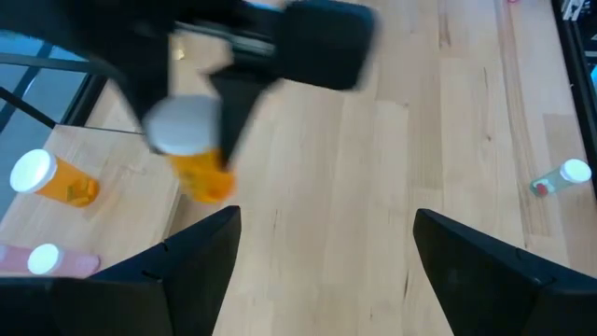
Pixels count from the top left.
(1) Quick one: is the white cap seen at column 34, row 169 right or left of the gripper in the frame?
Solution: Left
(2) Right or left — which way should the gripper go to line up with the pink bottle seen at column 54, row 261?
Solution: Left
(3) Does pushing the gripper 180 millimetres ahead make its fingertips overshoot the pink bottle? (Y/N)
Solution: Y
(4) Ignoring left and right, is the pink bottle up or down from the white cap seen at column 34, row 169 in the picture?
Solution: Down
